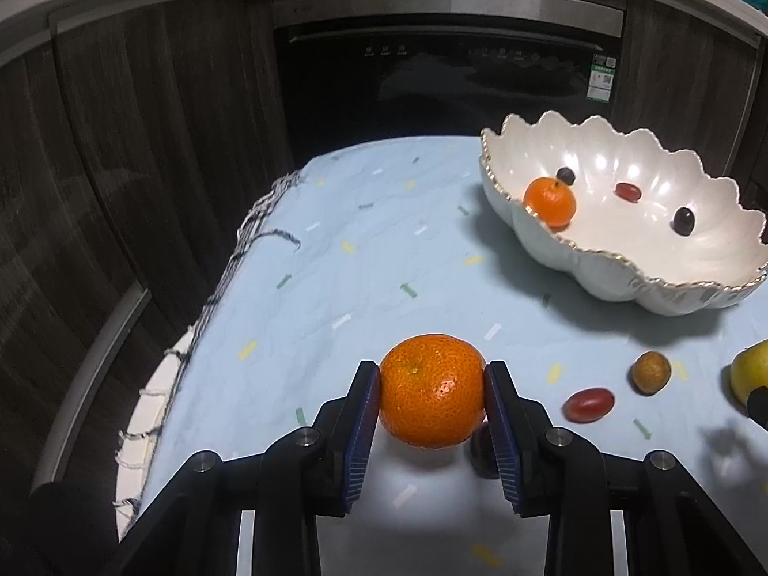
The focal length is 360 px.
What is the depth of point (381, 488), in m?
0.150
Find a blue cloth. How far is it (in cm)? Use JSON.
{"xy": [332, 292], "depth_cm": 24.4}
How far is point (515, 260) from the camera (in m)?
0.273
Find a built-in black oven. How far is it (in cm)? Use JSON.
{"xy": [441, 79], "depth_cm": 51.8}
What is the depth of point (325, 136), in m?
0.601
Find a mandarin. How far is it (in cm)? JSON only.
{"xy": [432, 398], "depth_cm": 10.9}
